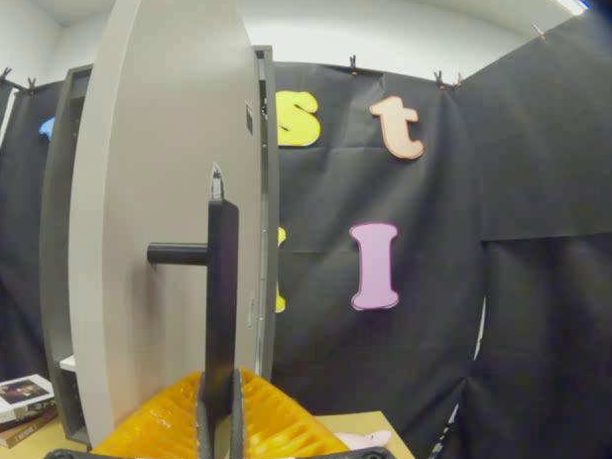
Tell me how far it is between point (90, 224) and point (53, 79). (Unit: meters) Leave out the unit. 1.428
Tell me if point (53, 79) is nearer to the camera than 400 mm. no
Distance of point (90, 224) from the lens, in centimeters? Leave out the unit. 8.5
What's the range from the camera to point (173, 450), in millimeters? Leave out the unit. 64
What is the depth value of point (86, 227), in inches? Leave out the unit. 3.3
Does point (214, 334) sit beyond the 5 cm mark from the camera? yes
